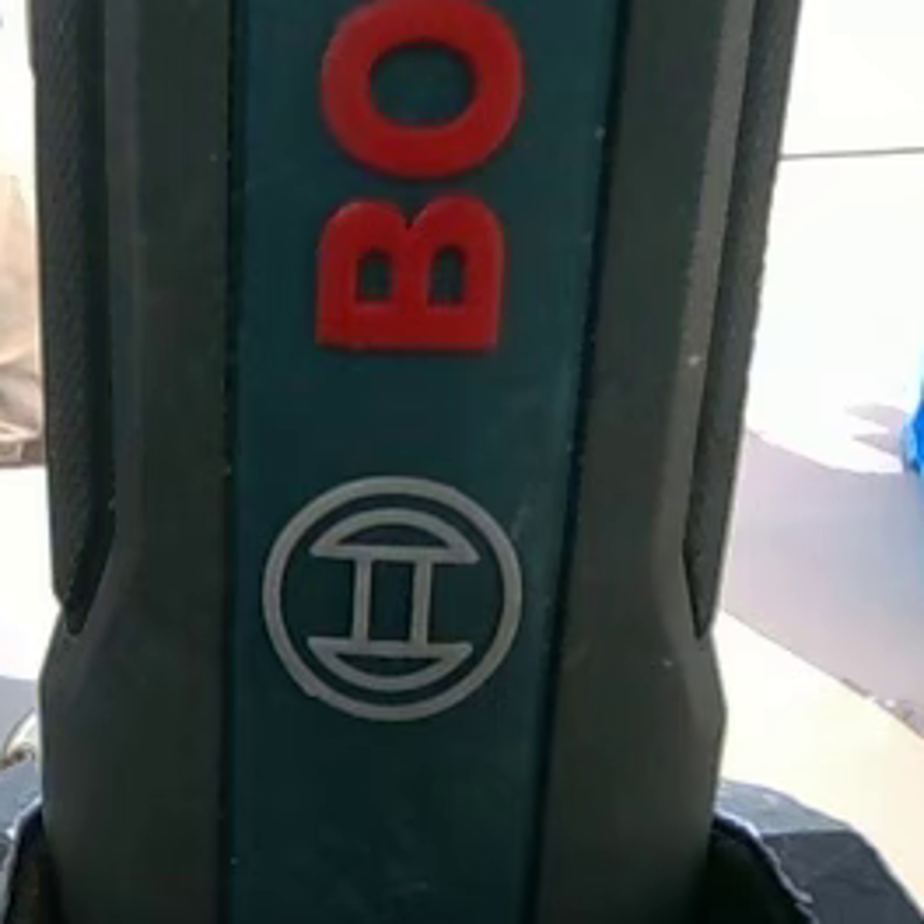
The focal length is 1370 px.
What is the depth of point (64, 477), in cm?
6.6
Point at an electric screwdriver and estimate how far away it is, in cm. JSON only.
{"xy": [418, 92], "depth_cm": 5.6}
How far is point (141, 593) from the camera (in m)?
0.06
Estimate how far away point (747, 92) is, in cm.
5.8
